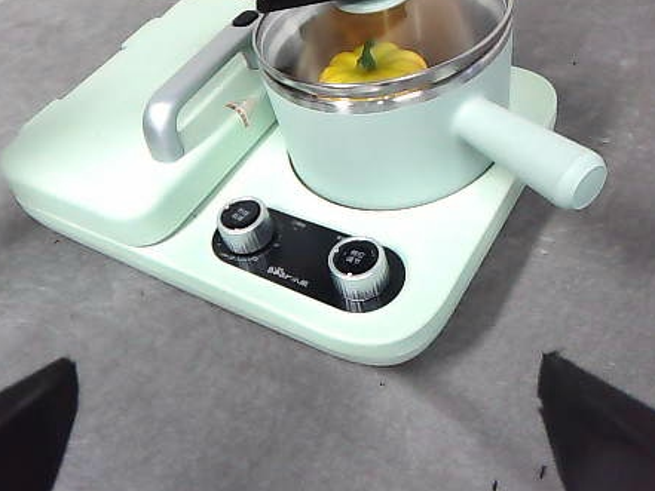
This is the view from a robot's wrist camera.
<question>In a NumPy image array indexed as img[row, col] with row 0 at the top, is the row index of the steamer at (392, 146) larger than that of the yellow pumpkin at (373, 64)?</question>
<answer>yes</answer>
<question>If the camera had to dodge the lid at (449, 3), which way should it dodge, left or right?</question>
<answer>left</answer>
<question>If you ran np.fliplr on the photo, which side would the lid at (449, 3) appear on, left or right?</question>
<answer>left</answer>
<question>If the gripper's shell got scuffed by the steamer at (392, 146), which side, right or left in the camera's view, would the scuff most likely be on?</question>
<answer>right</answer>
